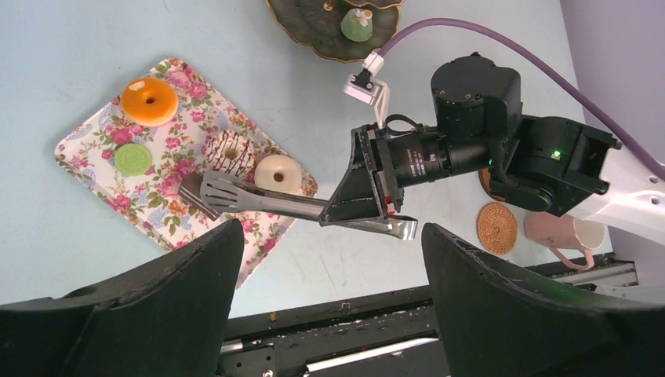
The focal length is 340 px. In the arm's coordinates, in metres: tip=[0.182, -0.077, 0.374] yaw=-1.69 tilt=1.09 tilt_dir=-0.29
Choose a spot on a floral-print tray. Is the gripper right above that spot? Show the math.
Floral-print tray: at (142, 196)
Spot straight below the gripper: (252, 245)
Gap right in the image: about -0.149 m
Gap up in the image: about 0.064 m
Image right, in the arm's axes = (cos(yaw), sin(yaw)) = (cos(-1.69), sin(-1.69)) = (-0.119, -0.993)
Image up, in the arm's axes = (-sin(yaw), cos(yaw)) = (0.993, -0.119)
Move = gap right * image right + gap up * image up = -0.149 * (-0.119, -0.993) + 0.064 * (0.993, -0.119) = (0.081, 0.140) m
Target = tip + move = (0.182, -0.077) + (0.081, 0.140) = (0.263, 0.063) m
Length of the move = sqrt(0.081^2 + 0.140^2) = 0.162 m
Lined up (within 0.02 m)? 0.162 >= 0.02, so no
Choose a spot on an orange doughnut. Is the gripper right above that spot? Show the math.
Orange doughnut: at (148, 97)
Spot straight below the gripper: (252, 245)
Gap right in the image: about -0.147 m
Gap up in the image: about 0.193 m
Image right, in the arm's axes = (cos(yaw), sin(yaw)) = (cos(-1.69), sin(-1.69)) = (-0.119, -0.993)
Image up, in the arm's axes = (-sin(yaw), cos(yaw)) = (0.993, -0.119)
Move = gap right * image right + gap up * image up = -0.147 * (-0.119, -0.993) + 0.193 * (0.993, -0.119) = (0.209, 0.123) m
Target = tip + move = (0.182, -0.077) + (0.209, 0.123) = (0.391, 0.046) m
Length of the move = sqrt(0.209^2 + 0.123^2) = 0.243 m
Lined up (within 0.02 m)? 0.243 >= 0.02, so no
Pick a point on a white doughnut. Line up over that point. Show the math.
White doughnut: at (277, 173)
Spot straight below the gripper: (252, 245)
Gap right in the image: about 0.031 m
Gap up in the image: about 0.104 m
Image right, in the arm's axes = (cos(yaw), sin(yaw)) = (cos(-1.69), sin(-1.69)) = (-0.119, -0.993)
Image up, in the arm's axes = (-sin(yaw), cos(yaw)) = (0.993, -0.119)
Move = gap right * image right + gap up * image up = 0.031 * (-0.119, -0.993) + 0.104 * (0.993, -0.119) = (0.100, -0.043) m
Target = tip + move = (0.182, -0.077) + (0.100, -0.043) = (0.282, -0.120) m
Length of the move = sqrt(0.100^2 + (-0.043)^2) = 0.109 m
Lined up to begin with (within 0.02 m)? 0.109 >= 0.02, so no
